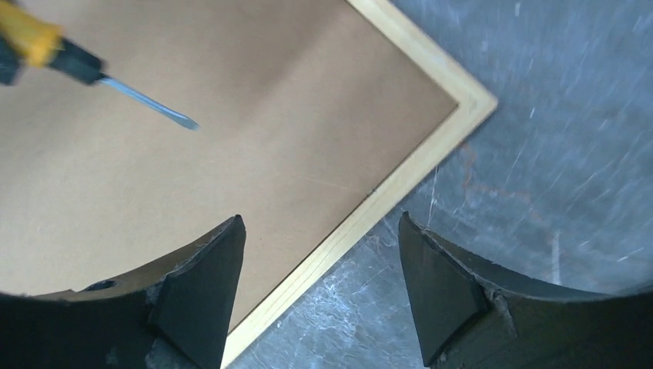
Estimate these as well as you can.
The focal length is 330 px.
Q: Is the board at 327,98 to the left or right of the screwdriver at 32,36 in the image?
A: Right.
Q: Depth from the camera, the screwdriver at 32,36 as reference: is the board at 327,98 closer or farther?
A: Farther.
